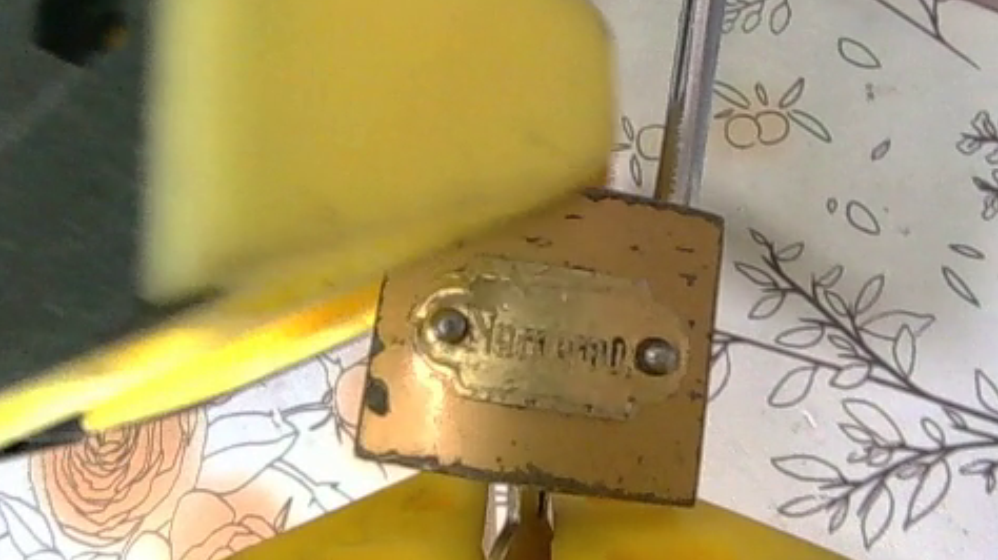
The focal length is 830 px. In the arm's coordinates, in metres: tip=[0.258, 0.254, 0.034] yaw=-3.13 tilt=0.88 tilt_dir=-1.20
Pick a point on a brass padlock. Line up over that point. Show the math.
Brass padlock: at (540, 352)
Going straight down, the gripper lands at: (517, 497)
Gap right in the image ~ 0.015 m
Gap up in the image ~ 0.011 m
Image right, in the arm's axes = (cos(yaw), sin(yaw)) = (cos(-3.13), sin(-3.13)) = (-1.000, -0.012)
Image up, in the arm's axes = (-sin(yaw), cos(yaw)) = (0.012, -1.000)
Move = gap right * image right + gap up * image up = 0.015 * (-1.000, -0.012) + 0.011 * (0.012, -1.000) = (-0.015, -0.011) m
New position = tip + move = (0.258, 0.254) + (-0.015, -0.011) = (0.243, 0.243) m
Length of the move = sqrt((-0.015)**2 + (-0.011)**2) = 0.019 m
Already lined up (within 0.02 m)? 0.019 < 0.02, so yes
